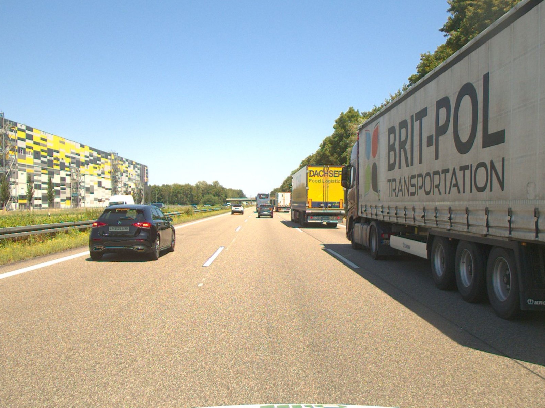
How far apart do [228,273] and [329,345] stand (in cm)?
633

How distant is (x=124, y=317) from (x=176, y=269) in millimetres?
5395

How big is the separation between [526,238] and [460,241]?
2.35 metres

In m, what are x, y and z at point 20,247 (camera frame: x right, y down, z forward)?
(-7.10, 1.16, 15.54)

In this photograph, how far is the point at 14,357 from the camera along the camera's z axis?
549cm

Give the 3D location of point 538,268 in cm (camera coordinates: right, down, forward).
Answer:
(326, 76, 672)

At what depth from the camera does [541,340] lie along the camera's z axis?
6295 millimetres

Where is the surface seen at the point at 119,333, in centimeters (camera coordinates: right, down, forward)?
(-179, 145, 646)

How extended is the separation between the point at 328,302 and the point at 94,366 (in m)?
4.24

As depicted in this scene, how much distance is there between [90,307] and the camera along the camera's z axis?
805 cm

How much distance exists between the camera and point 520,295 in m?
7.25

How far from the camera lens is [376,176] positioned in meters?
15.4

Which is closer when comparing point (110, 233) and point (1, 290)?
point (1, 290)

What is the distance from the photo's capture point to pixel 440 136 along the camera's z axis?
998 centimetres

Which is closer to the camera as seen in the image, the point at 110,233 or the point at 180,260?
the point at 110,233

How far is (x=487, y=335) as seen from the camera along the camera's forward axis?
256 inches

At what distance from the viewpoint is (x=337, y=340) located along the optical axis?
617cm

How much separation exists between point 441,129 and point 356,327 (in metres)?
4.57

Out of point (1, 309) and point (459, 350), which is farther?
point (1, 309)

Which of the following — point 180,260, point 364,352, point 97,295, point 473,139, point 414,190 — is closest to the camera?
point 364,352

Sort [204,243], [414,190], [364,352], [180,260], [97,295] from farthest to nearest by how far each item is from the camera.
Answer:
[204,243]
[180,260]
[414,190]
[97,295]
[364,352]

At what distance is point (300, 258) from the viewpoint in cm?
1549

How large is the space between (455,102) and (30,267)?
9885 millimetres
